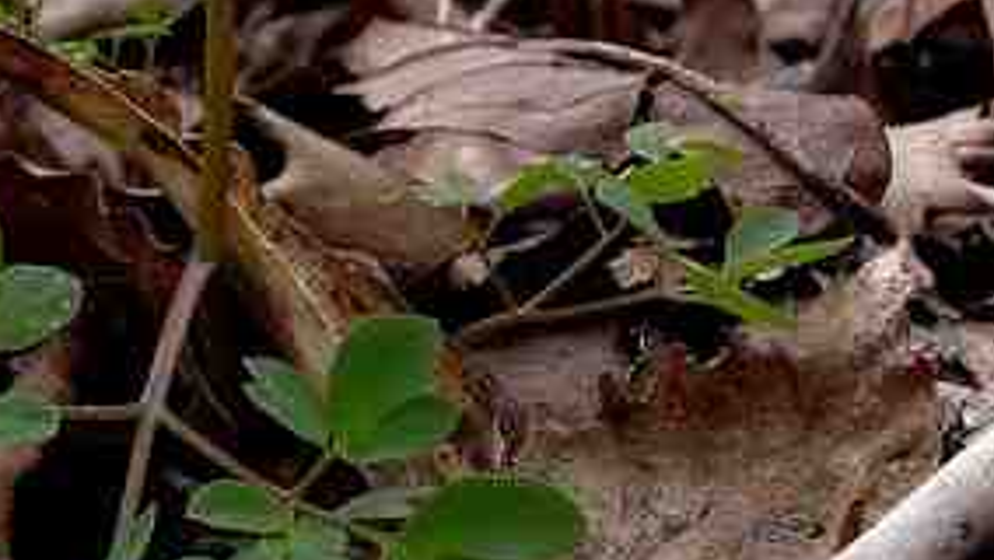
(1) What's the depth to the dry brown leaf at [589, 113]?
Solution: Approx. 0.307 meters.
